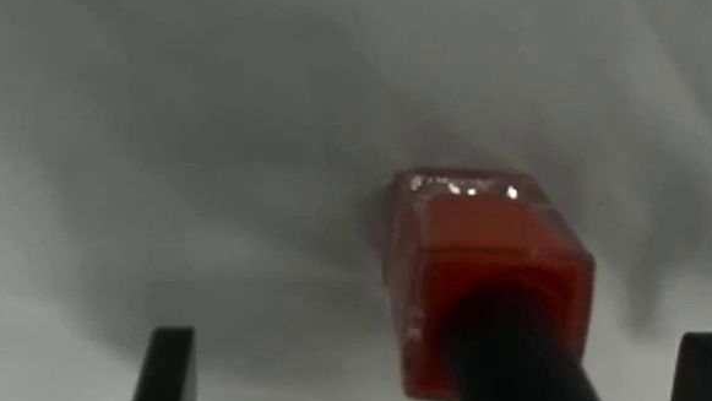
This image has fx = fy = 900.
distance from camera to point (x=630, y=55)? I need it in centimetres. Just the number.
17.0
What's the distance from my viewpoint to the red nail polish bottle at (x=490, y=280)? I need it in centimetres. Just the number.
13.9
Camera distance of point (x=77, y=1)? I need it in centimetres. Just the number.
16.3
